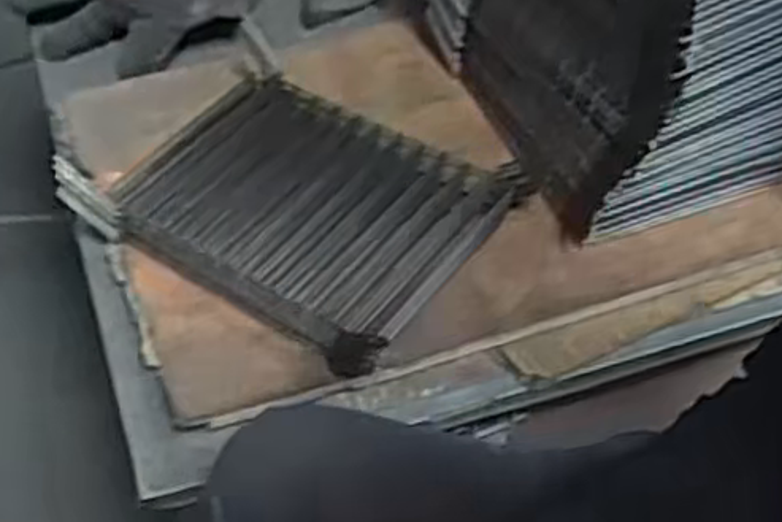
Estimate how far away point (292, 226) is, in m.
0.787
